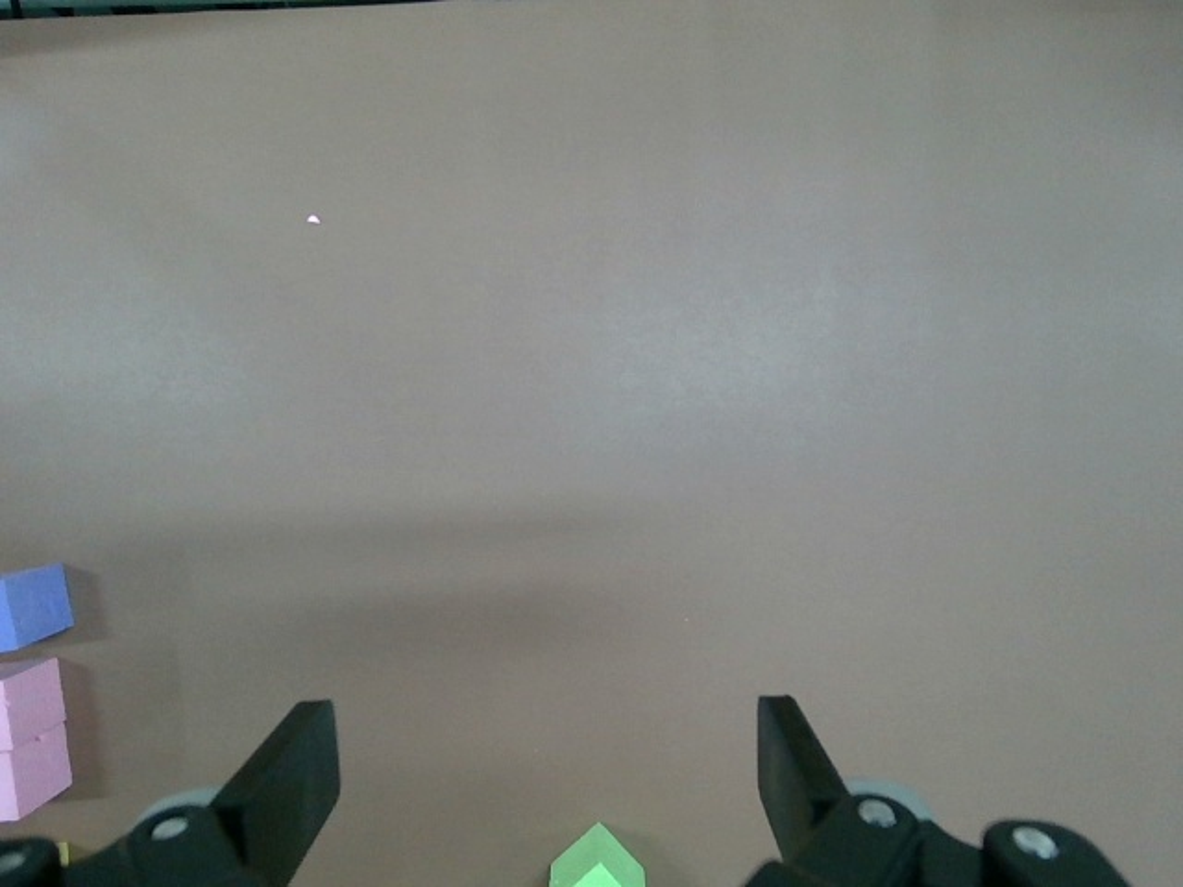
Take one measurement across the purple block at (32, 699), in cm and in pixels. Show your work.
Physical size ≈ 6.6 cm
Edge pixels: (32, 660), (32, 738)
Size in pixels = 738 - 660 = 78 px
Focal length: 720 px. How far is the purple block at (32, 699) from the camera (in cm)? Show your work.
Depth = focal length * physical size / size in pixels = 720 * 6.6 / 78 = 60.9 cm
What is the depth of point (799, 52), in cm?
60.5
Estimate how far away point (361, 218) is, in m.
0.625
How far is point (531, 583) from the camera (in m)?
0.636
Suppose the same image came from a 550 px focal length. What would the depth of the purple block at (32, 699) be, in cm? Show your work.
Depth = focal length * physical size / size in pixels = 550 * 6.6 / 78 = 46.5 cm
